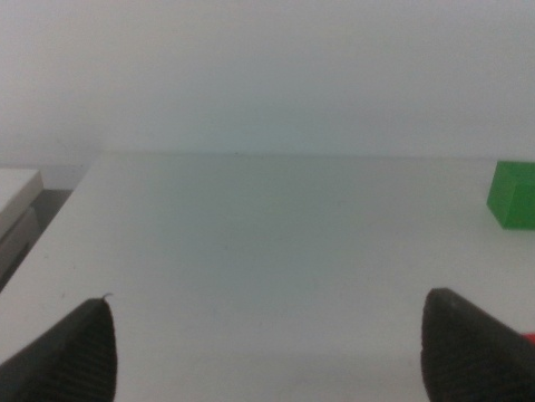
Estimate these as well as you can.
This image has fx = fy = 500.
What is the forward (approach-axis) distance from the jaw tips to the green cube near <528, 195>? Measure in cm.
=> approximately 33.6 cm
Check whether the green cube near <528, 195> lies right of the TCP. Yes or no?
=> yes
